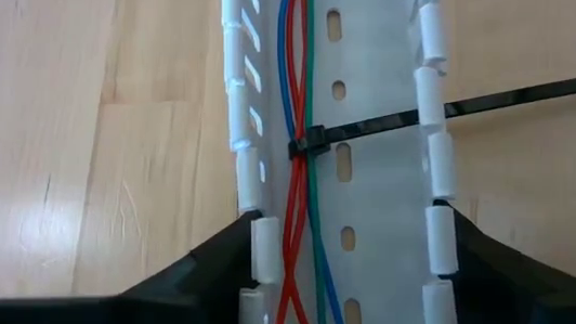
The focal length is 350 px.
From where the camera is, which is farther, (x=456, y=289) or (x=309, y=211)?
(x=309, y=211)

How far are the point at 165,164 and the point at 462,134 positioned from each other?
3.92 inches

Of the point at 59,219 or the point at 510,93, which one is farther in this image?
the point at 59,219

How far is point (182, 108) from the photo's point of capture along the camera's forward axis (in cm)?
12.5

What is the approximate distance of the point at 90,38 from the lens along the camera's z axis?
0.138 m

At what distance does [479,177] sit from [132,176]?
0.115m

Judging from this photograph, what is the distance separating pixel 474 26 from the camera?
10.6 cm

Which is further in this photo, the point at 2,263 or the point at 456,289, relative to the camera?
the point at 2,263

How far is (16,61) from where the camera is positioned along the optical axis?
146 mm

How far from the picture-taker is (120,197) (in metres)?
0.127

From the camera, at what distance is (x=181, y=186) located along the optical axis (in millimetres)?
122

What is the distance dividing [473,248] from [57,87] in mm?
151

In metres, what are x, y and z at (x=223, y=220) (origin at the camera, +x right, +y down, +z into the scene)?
(-0.021, 0.019, 0.117)

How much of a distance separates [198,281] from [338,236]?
6.3 centimetres

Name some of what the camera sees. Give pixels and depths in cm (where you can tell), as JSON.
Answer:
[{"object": "white slotted channel", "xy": [380, 215], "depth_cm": 11.7}, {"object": "cables", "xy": [301, 183]}, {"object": "black zip tie", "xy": [308, 143]}]

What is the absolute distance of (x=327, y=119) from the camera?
124mm

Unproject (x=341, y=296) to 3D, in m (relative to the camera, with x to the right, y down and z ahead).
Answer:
(0.018, 0.044, 0.114)

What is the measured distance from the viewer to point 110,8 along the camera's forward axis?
0.449 feet
